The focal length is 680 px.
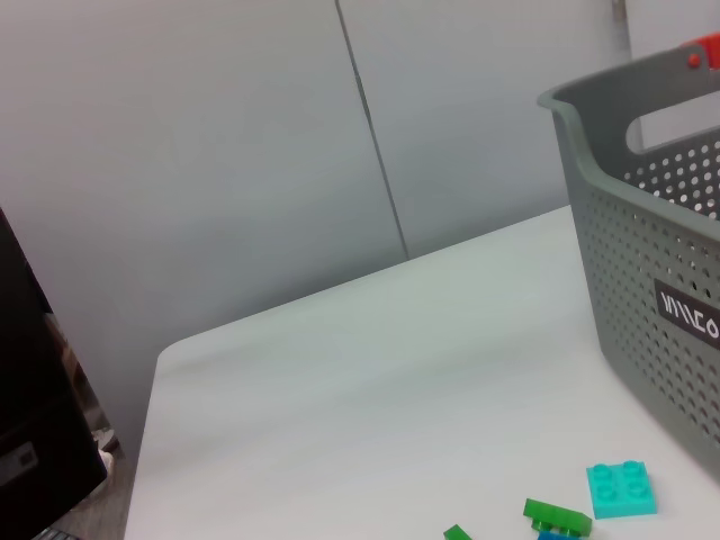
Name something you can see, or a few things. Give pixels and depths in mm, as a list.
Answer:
- teal block (619, 491): 370 mm

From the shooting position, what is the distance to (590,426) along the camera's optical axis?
43.8 cm

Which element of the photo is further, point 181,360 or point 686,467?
point 181,360

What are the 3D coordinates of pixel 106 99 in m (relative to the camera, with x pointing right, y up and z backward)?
(-0.266, 0.177, -0.702)

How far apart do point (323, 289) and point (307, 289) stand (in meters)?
0.02

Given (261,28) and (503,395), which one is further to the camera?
(261,28)

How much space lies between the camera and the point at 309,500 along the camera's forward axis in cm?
45.2

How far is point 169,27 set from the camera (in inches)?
27.20

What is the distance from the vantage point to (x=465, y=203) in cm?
81.1

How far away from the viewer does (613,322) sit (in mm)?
439

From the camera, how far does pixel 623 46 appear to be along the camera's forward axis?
0.76m

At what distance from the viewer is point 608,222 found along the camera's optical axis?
15.55 inches

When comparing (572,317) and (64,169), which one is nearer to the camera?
(572,317)

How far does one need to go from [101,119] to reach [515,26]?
44.9cm

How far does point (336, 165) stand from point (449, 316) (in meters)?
0.24

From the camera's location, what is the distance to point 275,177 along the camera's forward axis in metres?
0.76

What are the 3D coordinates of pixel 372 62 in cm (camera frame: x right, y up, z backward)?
(0.7, 22.7, -73.7)

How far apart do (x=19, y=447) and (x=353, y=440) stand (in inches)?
14.93
